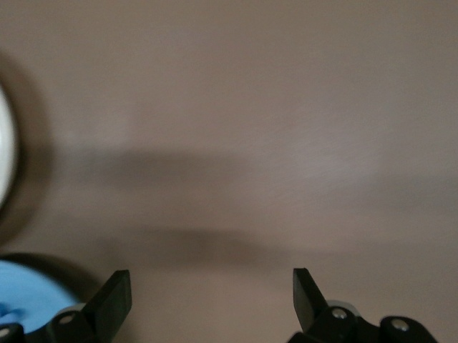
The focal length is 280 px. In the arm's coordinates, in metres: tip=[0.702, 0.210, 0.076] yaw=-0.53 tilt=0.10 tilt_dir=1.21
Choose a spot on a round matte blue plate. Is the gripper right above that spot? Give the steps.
Round matte blue plate: pixel (32, 298)
Where the gripper would land: (219, 239)
Error right in the image: about -0.160 m
Error up in the image: about -0.047 m
Image right, in the arm's axes = (cos(yaw), sin(yaw)) = (cos(-0.53), sin(-0.53)) = (0.863, -0.506)
Image up, in the arm's axes = (-sin(yaw), cos(yaw)) = (0.506, 0.863)
Move = error right * image right + error up * image up = -0.160 * (0.863, -0.506) + (-0.047) * (0.506, 0.863) = (-0.162, 0.040) m
Target = tip + move = (0.702, 0.210) + (-0.162, 0.040) = (0.540, 0.250) m
Length of the move = sqrt((-0.162)^2 + 0.040^2) = 0.167 m
Lined up (within 0.02 m)? 0.167 >= 0.02, so no
